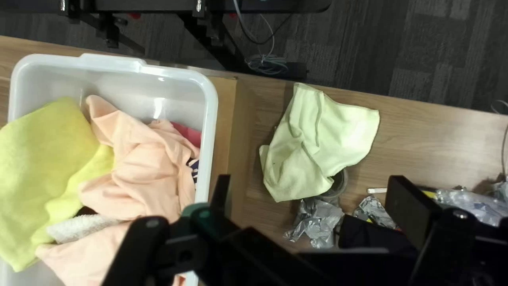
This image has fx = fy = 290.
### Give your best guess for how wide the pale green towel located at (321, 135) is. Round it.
roughly 18 cm

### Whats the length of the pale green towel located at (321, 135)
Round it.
roughly 25 cm

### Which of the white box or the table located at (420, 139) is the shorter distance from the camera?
the white box

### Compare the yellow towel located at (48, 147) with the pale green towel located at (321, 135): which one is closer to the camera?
the yellow towel

